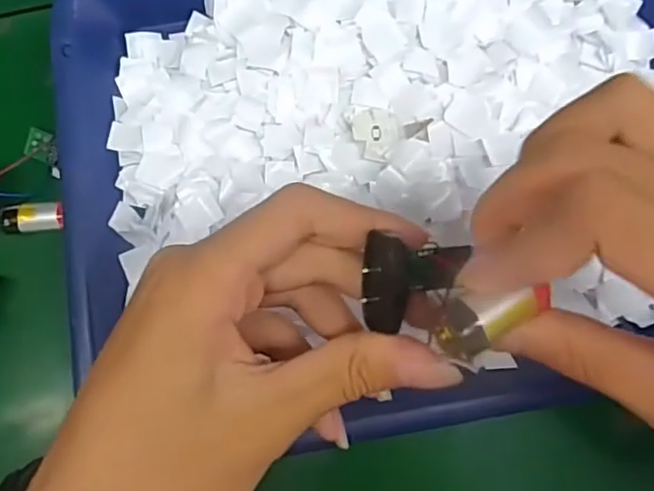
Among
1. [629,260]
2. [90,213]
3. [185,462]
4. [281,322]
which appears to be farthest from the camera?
[90,213]

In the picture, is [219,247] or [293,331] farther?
[293,331]

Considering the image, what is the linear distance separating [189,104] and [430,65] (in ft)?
0.42

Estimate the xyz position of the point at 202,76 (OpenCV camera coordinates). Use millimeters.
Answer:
(-66, -90, 308)

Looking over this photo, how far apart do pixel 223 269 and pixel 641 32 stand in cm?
27.6

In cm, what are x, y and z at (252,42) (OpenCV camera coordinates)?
(-4.0, -10.8, 30.7)

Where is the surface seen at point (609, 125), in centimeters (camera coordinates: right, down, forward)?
(8.1, -3.5, 17.3)

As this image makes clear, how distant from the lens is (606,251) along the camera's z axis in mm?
147

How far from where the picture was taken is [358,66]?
1.009ft

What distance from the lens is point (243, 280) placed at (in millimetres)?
177

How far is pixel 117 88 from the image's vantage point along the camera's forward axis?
12.09 inches

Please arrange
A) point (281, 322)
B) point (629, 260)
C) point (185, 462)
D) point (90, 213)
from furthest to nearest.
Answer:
1. point (90, 213)
2. point (281, 322)
3. point (185, 462)
4. point (629, 260)

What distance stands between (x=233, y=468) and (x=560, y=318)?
104 millimetres

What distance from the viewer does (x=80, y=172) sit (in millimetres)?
286

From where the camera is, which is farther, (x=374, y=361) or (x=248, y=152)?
(x=248, y=152)

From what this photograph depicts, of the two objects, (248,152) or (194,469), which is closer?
(194,469)

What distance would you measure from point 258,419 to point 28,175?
19.8 centimetres

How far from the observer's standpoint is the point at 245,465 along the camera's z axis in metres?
0.19

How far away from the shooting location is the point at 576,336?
0.595ft

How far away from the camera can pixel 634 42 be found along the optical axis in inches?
12.55

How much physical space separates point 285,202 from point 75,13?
18.3 cm

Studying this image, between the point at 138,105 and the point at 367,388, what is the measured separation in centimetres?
19.6

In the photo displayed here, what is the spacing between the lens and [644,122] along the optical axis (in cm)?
17.1
